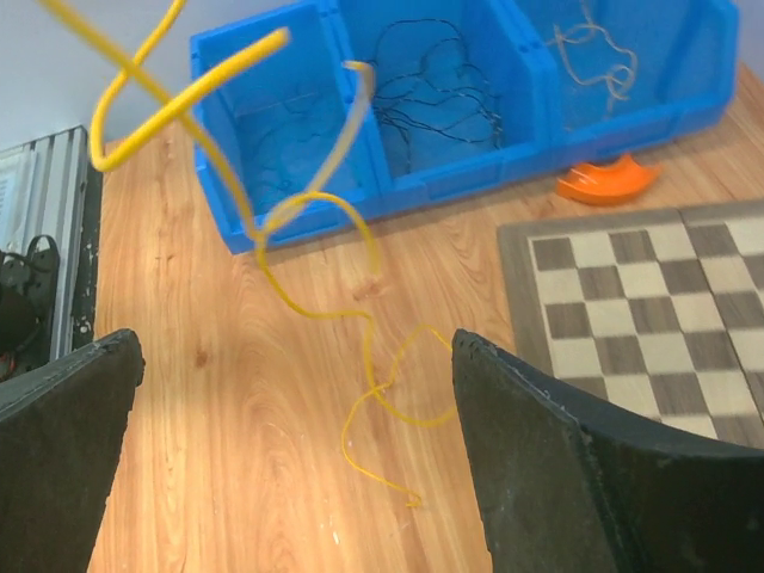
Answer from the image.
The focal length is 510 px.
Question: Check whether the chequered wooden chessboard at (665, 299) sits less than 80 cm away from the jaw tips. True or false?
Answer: true

